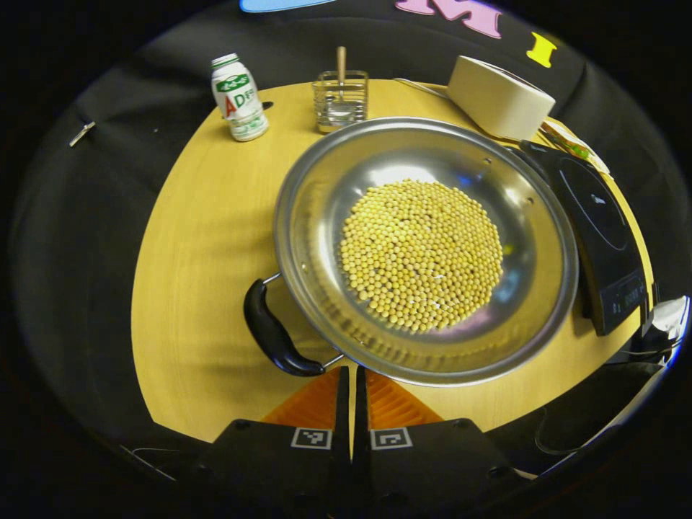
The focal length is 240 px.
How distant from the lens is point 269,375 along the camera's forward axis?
180 millimetres

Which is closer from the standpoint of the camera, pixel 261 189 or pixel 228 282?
pixel 228 282

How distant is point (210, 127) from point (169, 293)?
0.38 m

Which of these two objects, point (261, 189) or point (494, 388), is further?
point (261, 189)

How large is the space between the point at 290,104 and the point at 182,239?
371mm

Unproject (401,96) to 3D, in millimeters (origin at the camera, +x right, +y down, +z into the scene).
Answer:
(116, -414, 386)

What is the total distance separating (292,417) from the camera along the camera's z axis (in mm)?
79

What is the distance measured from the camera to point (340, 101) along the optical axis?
247 millimetres

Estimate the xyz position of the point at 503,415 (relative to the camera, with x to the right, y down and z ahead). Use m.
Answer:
(0.170, 0.194, 0.150)

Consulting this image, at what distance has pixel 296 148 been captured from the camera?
30.2 cm

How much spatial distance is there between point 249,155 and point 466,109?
0.43 meters

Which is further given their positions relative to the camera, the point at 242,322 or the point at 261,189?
the point at 261,189

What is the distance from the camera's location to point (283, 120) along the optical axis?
33.8 centimetres

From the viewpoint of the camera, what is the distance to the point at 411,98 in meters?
0.39

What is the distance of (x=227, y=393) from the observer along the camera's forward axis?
16.8 cm

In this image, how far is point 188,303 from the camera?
20.3 centimetres

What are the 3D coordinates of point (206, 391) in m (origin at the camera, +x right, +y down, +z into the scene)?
(-0.144, 0.149, 0.166)

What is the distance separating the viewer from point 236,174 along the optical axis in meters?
0.28

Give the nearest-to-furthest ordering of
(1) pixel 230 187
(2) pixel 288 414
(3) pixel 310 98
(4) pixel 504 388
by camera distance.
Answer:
(2) pixel 288 414, (4) pixel 504 388, (1) pixel 230 187, (3) pixel 310 98

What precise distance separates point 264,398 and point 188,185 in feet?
1.07

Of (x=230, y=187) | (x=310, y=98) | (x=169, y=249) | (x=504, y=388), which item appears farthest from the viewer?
(x=310, y=98)

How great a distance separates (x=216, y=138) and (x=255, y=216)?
243 millimetres

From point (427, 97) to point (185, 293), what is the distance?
2.035 ft
